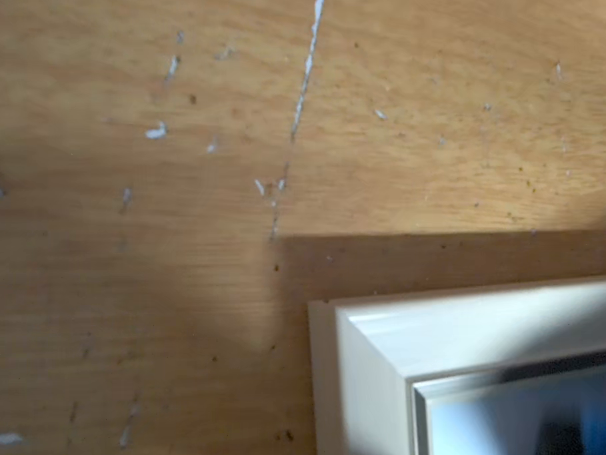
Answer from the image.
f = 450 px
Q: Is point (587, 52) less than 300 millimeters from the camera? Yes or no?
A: yes
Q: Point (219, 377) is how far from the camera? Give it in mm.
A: That's 102 millimeters.
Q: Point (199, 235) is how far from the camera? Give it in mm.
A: It's 103 millimeters away.
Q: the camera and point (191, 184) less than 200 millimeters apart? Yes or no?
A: yes
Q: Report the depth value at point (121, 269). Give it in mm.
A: Point (121, 269) sits about 99 millimeters away.
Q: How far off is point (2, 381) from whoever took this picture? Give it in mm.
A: 92 millimeters from the camera.
